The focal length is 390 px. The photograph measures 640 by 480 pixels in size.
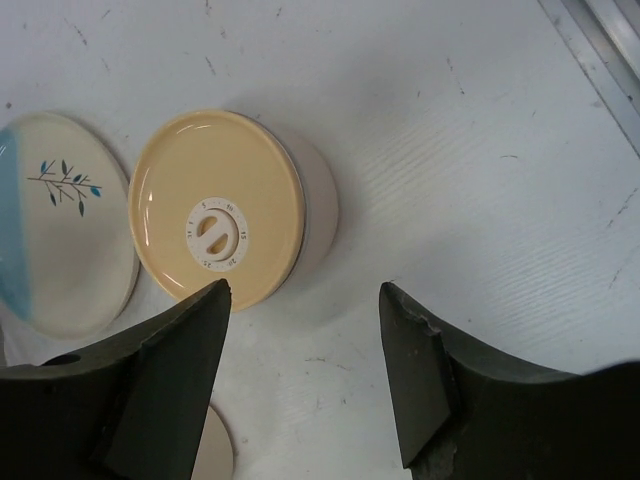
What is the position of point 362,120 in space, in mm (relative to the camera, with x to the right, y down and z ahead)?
(27, -81, 254)

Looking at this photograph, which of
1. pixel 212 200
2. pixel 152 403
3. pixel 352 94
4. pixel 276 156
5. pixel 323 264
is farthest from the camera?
pixel 323 264

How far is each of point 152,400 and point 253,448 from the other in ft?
0.90

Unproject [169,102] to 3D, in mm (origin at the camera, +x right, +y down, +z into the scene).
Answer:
(-118, -112, 305)

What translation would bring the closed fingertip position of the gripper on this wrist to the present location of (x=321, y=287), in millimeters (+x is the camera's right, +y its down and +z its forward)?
(7, 13, 130)

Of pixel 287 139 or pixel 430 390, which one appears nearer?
pixel 430 390

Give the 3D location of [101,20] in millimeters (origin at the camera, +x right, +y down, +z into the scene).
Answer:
(-179, -185, 317)

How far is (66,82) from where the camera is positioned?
0.34 metres

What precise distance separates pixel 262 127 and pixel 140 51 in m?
0.18

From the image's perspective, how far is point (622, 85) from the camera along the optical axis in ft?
0.68

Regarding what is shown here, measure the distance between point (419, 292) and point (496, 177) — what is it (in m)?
0.09

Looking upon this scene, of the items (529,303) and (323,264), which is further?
(323,264)

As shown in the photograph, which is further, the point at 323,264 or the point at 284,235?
the point at 323,264

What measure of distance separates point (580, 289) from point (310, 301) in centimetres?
16.9

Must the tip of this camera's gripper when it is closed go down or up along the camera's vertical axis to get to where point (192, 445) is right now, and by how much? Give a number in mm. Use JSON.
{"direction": "down", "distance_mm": 39}

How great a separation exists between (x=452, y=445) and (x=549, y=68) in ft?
0.73

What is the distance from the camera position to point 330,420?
0.956 feet

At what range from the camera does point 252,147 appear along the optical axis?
0.20 m

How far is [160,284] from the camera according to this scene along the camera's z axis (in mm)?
238

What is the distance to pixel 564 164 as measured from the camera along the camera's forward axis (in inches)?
8.54

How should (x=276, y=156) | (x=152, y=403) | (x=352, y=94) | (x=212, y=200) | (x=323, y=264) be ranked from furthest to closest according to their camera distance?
(x=323, y=264) → (x=352, y=94) → (x=212, y=200) → (x=276, y=156) → (x=152, y=403)

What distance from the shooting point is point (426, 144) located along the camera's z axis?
0.24 meters

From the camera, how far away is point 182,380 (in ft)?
0.33

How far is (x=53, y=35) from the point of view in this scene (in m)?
0.34

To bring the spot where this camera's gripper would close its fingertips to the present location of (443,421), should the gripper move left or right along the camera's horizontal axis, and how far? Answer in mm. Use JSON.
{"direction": "right", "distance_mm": 29}

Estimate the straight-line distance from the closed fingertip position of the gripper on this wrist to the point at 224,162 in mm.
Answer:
100

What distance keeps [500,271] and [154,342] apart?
0.687 ft
